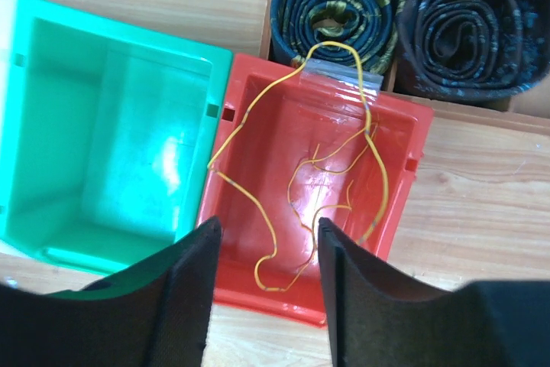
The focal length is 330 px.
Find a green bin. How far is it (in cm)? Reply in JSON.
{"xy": [114, 99], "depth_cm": 25.9}
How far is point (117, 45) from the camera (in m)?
0.21
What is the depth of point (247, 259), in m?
0.28
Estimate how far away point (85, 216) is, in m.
0.27
